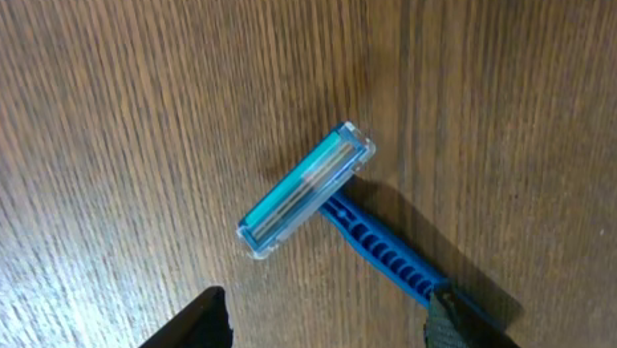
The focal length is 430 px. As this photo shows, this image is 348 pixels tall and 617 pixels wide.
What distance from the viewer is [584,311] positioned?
16.6 centimetres

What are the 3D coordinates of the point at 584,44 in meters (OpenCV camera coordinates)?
(0.082, -0.039, 0.122)

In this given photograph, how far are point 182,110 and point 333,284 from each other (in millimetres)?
75

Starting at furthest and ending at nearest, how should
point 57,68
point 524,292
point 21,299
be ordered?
point 524,292 > point 21,299 > point 57,68

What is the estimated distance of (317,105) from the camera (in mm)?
121

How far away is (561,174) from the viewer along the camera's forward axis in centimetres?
13.9

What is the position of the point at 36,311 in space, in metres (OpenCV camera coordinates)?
(-0.084, 0.042, 0.139)

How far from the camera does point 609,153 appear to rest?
13.8 centimetres

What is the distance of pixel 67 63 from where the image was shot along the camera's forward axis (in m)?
0.110

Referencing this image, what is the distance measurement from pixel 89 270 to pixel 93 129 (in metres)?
0.045

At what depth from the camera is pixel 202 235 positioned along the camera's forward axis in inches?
5.28

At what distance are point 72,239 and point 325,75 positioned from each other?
0.289 ft

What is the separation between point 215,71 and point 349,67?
36 mm

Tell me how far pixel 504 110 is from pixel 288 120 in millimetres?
66

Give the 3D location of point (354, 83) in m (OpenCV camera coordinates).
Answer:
(0.013, -0.026, 0.120)

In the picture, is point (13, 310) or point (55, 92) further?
point (13, 310)

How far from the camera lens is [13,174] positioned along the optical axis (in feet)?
0.396

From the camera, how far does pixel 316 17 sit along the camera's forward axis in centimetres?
11.2

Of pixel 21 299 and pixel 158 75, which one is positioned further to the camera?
pixel 21 299

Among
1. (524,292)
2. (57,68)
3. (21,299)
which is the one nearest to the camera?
(57,68)

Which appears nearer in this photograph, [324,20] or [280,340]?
[324,20]

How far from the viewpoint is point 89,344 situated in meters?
0.146

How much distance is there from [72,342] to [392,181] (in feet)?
0.379
